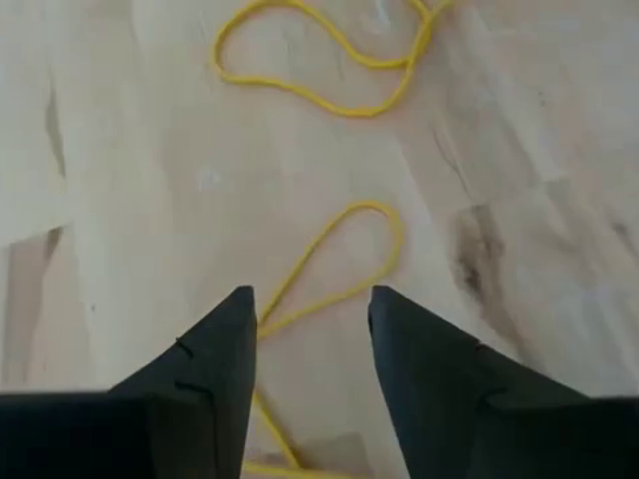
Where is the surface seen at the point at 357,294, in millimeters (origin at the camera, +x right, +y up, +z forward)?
(12, -18, 144)

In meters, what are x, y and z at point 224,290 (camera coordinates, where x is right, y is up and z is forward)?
(-0.033, -0.018, 0.150)

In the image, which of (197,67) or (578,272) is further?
(197,67)

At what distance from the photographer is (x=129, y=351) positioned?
14.9cm

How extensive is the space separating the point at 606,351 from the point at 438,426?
8.3cm

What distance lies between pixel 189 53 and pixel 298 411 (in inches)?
5.72

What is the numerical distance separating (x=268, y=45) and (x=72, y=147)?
9.2 cm

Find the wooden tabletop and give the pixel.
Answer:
[97, 160]

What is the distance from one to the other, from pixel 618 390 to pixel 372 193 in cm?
9.0

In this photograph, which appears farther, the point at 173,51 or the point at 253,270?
the point at 173,51

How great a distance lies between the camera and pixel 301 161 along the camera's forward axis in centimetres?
15.8

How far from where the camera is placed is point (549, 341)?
5.25 inches

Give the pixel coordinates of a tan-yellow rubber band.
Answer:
(338, 260)

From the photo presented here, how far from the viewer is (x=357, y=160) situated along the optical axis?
15.5 centimetres

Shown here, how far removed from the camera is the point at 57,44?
18.8cm

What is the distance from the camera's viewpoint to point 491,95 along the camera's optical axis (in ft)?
0.503

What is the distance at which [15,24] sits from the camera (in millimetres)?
195

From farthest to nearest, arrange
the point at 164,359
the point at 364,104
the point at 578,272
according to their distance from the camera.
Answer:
1. the point at 364,104
2. the point at 578,272
3. the point at 164,359

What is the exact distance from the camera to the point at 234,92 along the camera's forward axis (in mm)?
168
